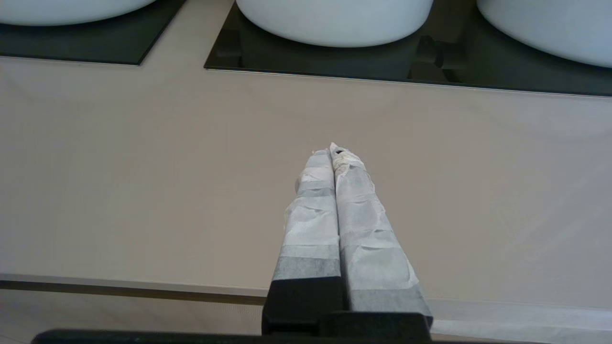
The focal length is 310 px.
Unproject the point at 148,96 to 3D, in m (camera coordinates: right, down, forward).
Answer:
(-0.180, -0.087, 0.346)

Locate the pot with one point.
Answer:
(61, 7)

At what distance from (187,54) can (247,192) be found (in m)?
0.24

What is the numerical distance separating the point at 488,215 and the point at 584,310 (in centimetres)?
8.8

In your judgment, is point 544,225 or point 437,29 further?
point 437,29

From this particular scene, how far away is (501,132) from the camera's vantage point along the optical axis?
32.8cm

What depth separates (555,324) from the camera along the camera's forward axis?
8.44 inches

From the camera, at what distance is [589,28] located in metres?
0.38

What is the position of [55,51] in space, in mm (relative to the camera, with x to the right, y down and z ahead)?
(-323, -156, 390)

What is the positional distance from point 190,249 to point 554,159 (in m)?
0.35

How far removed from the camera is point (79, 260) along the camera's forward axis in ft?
0.76

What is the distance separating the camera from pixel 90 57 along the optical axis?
1.265 ft

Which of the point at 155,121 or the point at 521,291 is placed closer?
the point at 521,291

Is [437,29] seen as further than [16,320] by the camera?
Yes

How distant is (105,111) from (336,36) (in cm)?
28.5

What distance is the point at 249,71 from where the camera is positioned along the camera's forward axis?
14.88 inches

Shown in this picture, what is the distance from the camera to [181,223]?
0.25 m

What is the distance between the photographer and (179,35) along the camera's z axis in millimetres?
425
